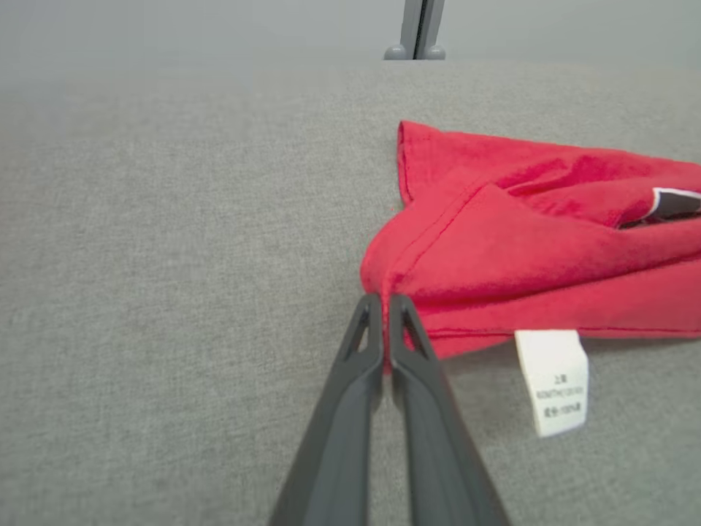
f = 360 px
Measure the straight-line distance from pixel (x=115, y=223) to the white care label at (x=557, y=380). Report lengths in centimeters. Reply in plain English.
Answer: I get 21.6cm.
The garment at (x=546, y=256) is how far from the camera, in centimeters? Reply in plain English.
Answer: Close to 14.8cm.
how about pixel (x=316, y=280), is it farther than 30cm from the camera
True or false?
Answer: False
